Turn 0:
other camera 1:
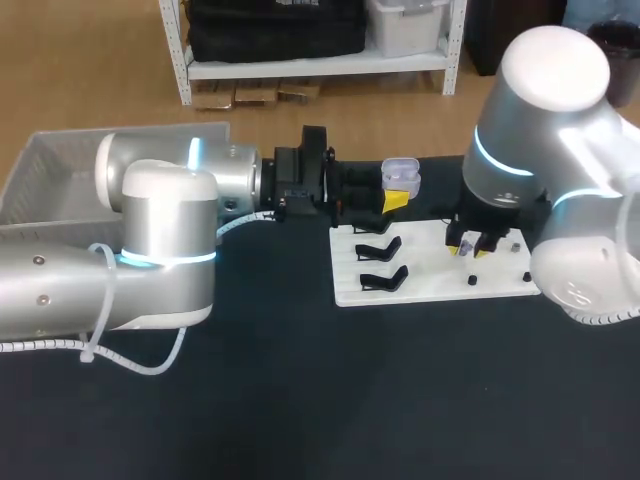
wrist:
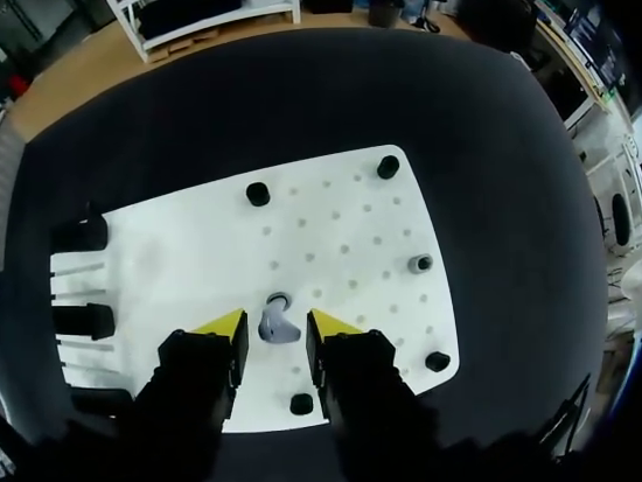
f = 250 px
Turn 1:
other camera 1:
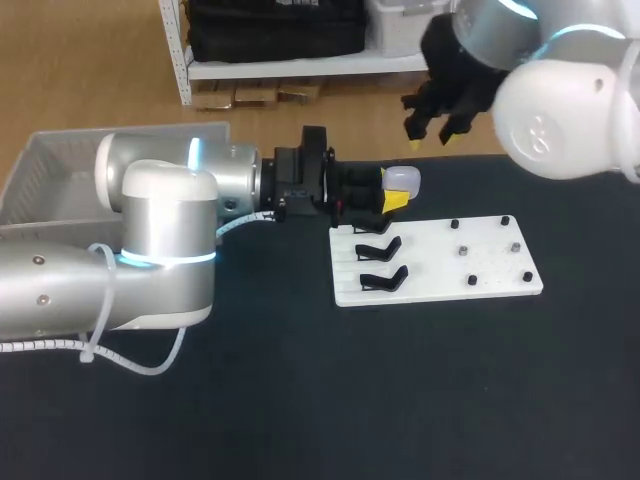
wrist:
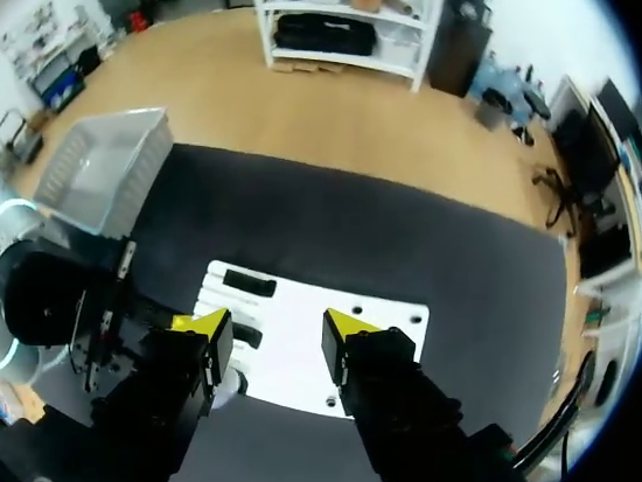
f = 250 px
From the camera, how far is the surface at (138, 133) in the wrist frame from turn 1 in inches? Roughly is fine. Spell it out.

fourteen inches

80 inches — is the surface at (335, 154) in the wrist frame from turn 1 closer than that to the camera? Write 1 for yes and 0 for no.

1

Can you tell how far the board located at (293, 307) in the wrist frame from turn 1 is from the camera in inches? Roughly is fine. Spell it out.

twelve inches

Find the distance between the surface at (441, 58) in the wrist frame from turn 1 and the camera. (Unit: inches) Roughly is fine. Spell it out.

fifty inches

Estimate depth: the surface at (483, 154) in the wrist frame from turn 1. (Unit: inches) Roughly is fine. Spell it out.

fifty-two inches

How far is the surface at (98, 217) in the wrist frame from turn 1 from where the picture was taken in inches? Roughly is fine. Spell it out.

thirteen inches

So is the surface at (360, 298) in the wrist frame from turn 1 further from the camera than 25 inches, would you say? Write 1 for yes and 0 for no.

0

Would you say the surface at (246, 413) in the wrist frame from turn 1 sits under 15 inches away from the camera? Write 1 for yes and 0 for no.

1

